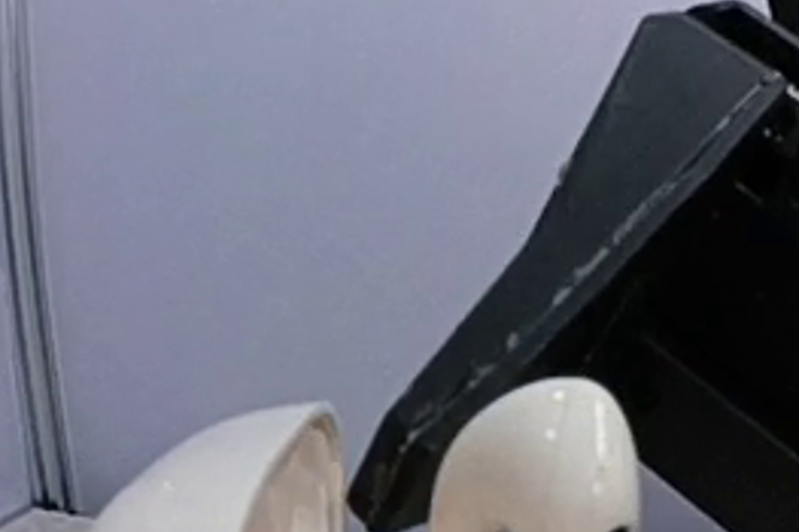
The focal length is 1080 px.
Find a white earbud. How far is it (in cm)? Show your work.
Position in the image: (539, 472)
Edges: (435, 488), (638, 500)
Size in the image = √((638 - 435)² + (500 - 488)²) = 203 px
Physical size ≈ 1.6 cm
Distance = focal length × physical size / size in the image = 1080 × 1.6 / 203 = 8.5 cm
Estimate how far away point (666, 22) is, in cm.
13.6
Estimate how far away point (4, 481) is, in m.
0.928
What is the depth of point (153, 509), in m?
0.081
